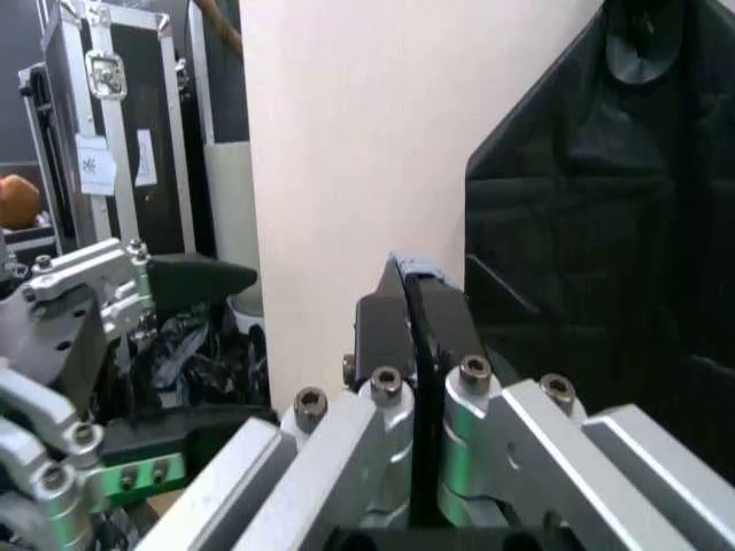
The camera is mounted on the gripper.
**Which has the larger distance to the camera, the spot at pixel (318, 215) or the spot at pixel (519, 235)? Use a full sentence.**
Of the pair the spot at pixel (318, 215) and the spot at pixel (519, 235), the one farther out is the spot at pixel (318, 215).

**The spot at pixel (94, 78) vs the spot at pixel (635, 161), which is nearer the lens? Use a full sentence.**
Looking at the spot at pixel (94, 78) and the spot at pixel (635, 161), the camera sits closer to the spot at pixel (635, 161).

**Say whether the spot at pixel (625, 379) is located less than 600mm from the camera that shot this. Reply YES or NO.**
YES

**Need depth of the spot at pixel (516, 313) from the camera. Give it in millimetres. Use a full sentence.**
From the look of it, the spot at pixel (516, 313) is 413mm from the camera.

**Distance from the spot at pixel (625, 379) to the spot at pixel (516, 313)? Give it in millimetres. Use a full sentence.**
The spot at pixel (625, 379) lies at a distance from the spot at pixel (516, 313) of about 117mm.

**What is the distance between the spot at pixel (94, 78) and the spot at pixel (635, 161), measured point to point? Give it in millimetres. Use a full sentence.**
The vector from the spot at pixel (94, 78) to the spot at pixel (635, 161) has a length of 1060mm.

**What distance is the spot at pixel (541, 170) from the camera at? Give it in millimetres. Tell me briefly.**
The depth of the spot at pixel (541, 170) is 380mm.

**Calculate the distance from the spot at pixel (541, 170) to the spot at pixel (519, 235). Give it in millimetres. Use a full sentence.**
Going straight from the spot at pixel (541, 170) to the spot at pixel (519, 235) covers 54mm.

